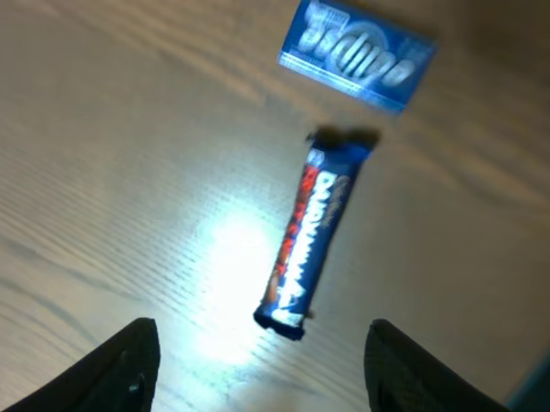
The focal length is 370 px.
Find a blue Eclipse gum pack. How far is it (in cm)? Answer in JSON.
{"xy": [345, 49], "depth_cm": 20.0}
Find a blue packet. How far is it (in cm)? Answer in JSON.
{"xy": [340, 150], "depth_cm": 22.4}
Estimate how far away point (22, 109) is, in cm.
28.9
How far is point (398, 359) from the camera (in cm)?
7.3
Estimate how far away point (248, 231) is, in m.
0.264
